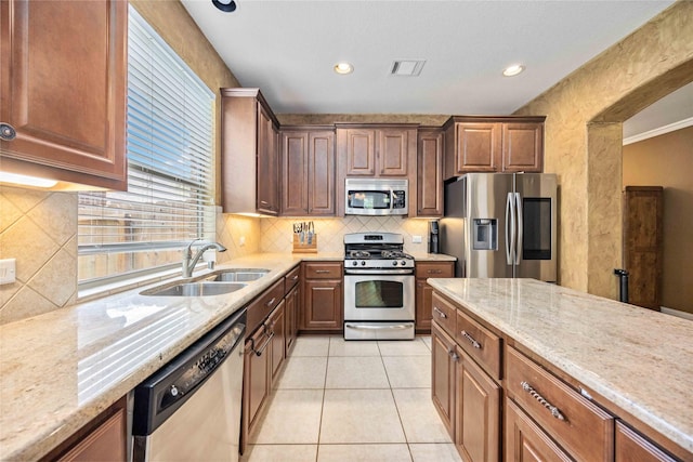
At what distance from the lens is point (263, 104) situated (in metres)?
2.80

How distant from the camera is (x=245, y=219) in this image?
321 cm

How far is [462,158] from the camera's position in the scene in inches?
127

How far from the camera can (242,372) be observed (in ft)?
4.45

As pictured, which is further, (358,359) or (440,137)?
(440,137)

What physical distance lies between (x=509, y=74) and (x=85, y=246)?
3.51 meters

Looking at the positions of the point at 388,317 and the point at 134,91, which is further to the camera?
the point at 388,317

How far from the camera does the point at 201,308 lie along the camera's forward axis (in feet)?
3.87

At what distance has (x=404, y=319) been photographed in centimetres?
310

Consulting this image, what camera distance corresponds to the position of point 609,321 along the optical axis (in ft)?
3.32

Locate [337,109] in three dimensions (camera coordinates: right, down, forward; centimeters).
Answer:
(-12, -153, 360)

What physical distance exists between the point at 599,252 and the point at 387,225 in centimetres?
213

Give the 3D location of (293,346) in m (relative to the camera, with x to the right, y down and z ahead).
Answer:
(-0.53, 1.17, 2.89)

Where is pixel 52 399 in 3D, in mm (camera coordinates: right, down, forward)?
(-577, 332, 562)

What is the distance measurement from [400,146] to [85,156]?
303 centimetres

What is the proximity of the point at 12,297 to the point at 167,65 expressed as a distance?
1.53m

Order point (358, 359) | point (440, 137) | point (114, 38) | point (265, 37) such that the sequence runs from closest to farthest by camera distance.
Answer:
point (114, 38), point (265, 37), point (358, 359), point (440, 137)

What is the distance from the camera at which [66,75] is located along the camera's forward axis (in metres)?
0.82

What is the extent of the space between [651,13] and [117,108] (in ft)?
10.6

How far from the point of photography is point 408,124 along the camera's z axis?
3398mm

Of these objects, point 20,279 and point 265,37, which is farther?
point 265,37

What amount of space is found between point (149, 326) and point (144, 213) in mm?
986

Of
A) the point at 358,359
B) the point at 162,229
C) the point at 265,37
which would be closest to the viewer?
the point at 162,229
